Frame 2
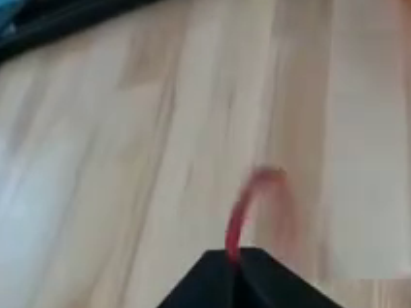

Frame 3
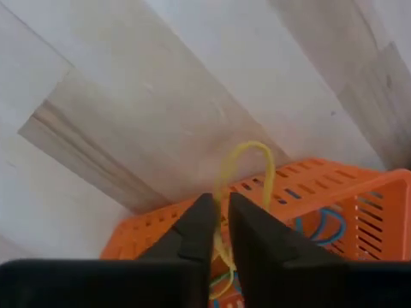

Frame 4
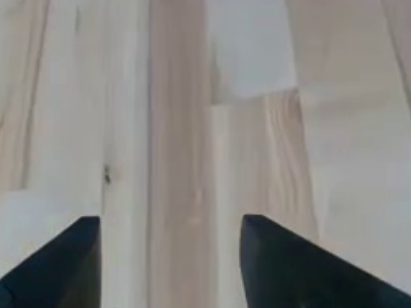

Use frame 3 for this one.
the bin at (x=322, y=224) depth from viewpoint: 18.6 centimeters.
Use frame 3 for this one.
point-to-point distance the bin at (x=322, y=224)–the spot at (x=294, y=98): 8.6 centimeters.
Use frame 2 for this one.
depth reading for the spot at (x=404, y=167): 30.8 centimeters.
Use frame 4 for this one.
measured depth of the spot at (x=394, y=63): 25.1 centimeters.
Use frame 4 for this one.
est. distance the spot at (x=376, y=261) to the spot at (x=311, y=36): 11.4 centimeters.
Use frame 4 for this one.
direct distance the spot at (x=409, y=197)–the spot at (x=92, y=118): 16.6 centimeters.
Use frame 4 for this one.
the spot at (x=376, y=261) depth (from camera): 21.8 centimeters.
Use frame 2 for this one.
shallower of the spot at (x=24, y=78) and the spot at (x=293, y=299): The spot at (x=293, y=299).
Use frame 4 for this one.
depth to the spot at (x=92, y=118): 29.7 centimeters.
